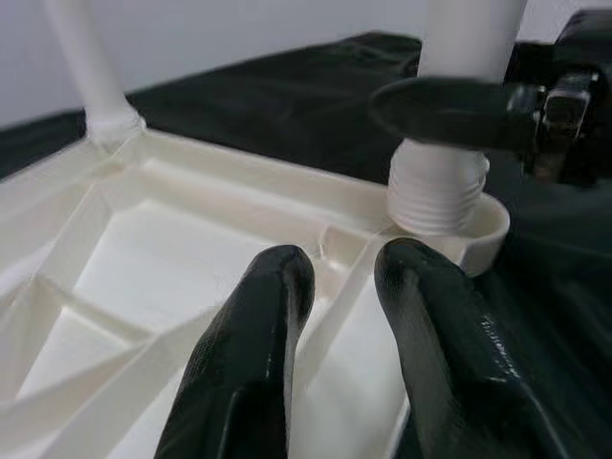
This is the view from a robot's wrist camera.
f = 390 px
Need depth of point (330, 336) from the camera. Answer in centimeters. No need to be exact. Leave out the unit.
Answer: 20
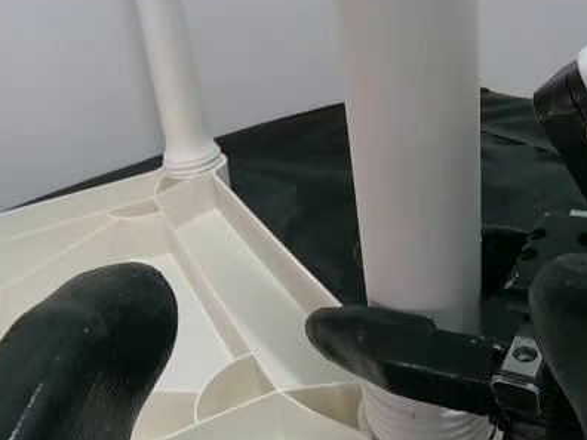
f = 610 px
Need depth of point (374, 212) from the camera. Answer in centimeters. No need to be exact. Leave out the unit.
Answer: 18
